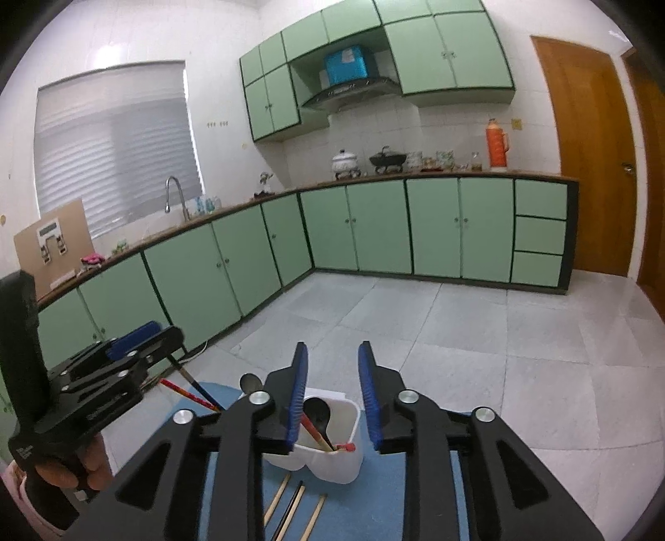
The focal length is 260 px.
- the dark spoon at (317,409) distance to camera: 1ft
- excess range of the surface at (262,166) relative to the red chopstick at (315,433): 7ft
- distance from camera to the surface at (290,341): 5ft
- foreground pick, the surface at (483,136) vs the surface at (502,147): the surface at (502,147)
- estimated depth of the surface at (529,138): 4ft
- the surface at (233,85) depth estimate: 6ft
